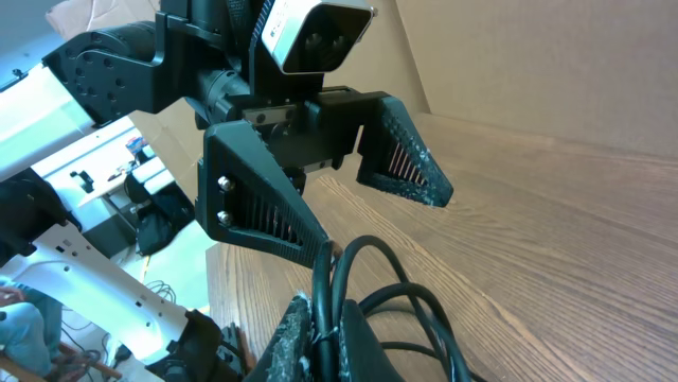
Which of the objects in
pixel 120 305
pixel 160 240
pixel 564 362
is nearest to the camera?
pixel 564 362

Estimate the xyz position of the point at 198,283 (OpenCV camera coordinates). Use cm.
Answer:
(-92.0, 63.4, 229.6)

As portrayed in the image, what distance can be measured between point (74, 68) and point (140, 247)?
3.331m

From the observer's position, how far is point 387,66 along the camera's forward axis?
41.21 inches

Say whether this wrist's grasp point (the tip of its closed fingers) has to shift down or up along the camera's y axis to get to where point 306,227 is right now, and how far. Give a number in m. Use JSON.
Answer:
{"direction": "up", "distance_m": 0.019}

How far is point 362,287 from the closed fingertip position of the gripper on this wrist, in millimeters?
528

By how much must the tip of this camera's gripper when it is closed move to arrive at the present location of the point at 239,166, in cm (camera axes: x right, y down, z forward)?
(-4.2, -4.5, 5.7)

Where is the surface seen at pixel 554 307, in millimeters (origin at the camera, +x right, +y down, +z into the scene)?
(275, 148, 429)

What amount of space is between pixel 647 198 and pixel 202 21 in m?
0.618

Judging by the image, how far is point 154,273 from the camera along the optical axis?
274.8 cm

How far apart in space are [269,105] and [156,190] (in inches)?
52.06

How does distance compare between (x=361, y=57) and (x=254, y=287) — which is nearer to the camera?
(x=254, y=287)

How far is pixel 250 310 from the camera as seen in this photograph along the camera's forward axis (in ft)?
2.242

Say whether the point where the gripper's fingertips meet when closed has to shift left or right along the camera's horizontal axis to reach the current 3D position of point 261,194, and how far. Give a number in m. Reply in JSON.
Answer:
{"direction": "left", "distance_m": 0.033}

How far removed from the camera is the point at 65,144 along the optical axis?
0.929 feet

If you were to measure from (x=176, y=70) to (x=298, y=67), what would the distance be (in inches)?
4.62

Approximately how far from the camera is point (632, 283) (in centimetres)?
41.1

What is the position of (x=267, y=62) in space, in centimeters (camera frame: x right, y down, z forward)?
(-3.8, -7.1, 19.2)

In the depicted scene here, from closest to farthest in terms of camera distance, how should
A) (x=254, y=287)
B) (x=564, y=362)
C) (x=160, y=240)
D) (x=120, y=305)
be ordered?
1. (x=564, y=362)
2. (x=120, y=305)
3. (x=254, y=287)
4. (x=160, y=240)

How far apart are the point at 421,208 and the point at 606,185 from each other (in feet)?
1.020

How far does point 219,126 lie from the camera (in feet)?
0.497

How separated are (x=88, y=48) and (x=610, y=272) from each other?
589mm

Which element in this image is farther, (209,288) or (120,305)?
(209,288)

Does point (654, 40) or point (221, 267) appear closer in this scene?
point (654, 40)

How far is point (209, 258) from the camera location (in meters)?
0.939

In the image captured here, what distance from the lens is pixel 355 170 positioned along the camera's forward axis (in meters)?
0.994

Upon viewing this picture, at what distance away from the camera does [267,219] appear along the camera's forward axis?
163 mm
